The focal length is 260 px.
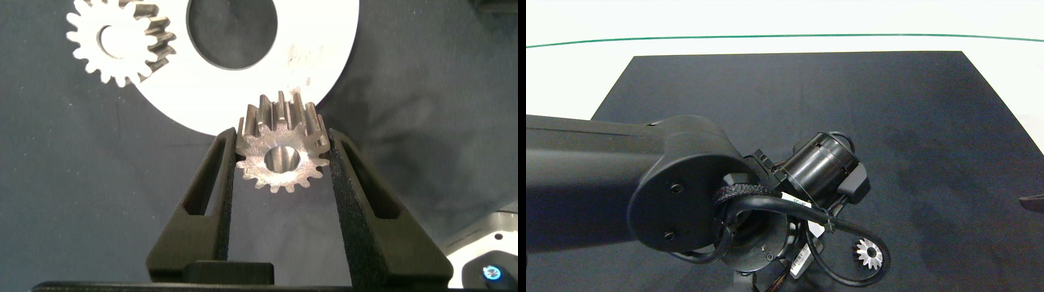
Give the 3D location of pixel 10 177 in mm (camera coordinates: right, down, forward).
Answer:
(-190, 25, 200)

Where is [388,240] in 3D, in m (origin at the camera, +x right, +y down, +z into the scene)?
(0.035, 0.025, 0.069)

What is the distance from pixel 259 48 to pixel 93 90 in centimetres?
10.9

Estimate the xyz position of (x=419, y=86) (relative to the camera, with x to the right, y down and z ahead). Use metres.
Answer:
(0.103, -0.038, 0.167)

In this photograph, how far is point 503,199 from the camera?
0.690 feet

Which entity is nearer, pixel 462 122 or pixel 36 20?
pixel 36 20

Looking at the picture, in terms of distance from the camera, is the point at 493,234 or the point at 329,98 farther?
the point at 493,234

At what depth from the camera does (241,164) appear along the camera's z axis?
0.115 m

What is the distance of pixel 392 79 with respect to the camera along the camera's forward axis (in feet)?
0.541

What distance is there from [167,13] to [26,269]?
0.924ft

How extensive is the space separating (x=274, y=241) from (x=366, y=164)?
160 millimetres

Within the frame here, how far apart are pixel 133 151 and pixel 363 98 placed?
16.4 cm

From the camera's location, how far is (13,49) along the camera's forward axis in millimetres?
154

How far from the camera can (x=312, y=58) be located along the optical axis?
0.504 feet

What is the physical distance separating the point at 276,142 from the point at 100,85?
12.8cm

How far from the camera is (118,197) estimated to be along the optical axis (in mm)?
208

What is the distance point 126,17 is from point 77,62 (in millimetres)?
68

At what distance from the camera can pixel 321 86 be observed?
6.33 inches

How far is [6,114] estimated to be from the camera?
0.174 metres

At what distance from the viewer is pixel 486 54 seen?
158 millimetres

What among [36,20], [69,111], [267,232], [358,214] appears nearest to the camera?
[358,214]

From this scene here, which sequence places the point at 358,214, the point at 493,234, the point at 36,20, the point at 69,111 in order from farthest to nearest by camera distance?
the point at 493,234 → the point at 69,111 → the point at 36,20 → the point at 358,214

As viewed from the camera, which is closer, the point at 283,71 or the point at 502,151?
the point at 283,71
